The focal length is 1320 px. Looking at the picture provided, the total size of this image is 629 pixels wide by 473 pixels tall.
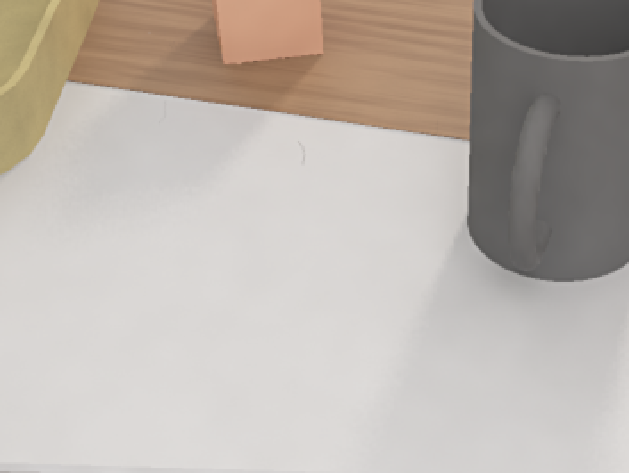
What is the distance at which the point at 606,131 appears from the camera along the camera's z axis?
1.521ft

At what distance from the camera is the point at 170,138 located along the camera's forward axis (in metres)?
0.595

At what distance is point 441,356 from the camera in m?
0.481

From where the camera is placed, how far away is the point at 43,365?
490 millimetres

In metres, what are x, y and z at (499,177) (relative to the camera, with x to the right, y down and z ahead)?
(0.069, -0.022, 0.492)

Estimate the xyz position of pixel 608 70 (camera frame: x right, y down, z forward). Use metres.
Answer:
(0.101, -0.057, 0.447)

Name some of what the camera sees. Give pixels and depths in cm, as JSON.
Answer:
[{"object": "mug", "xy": [571, 104], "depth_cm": 45.6}]

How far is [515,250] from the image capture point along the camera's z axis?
1.506 feet

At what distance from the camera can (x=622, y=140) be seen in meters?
0.469

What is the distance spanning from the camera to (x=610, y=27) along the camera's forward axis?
1.671ft

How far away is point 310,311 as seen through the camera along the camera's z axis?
503mm
